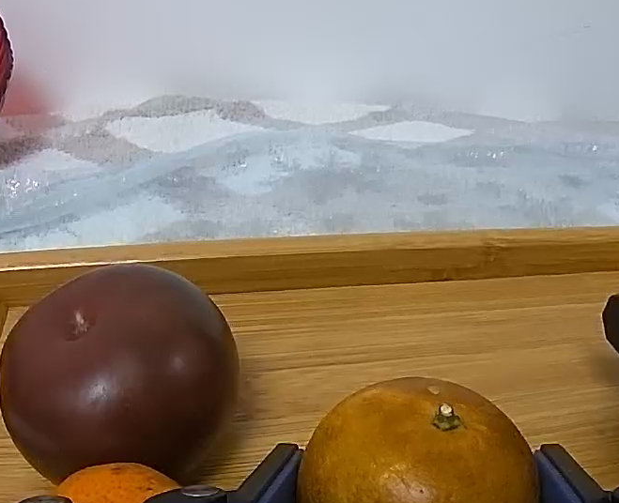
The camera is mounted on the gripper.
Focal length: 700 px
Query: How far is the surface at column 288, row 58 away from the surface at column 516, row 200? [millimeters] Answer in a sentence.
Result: Measured in 3D, the distance from the surface at column 288, row 58 to the surface at column 516, row 200 is 266 millimeters.
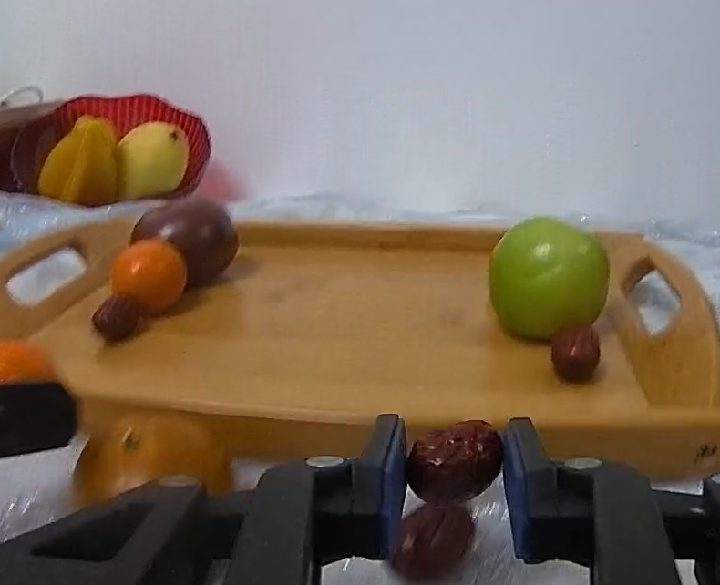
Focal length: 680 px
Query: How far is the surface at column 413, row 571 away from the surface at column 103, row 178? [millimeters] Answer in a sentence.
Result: Measured in 3D, the distance from the surface at column 413, row 571 to the surface at column 103, row 178 is 530 millimeters.
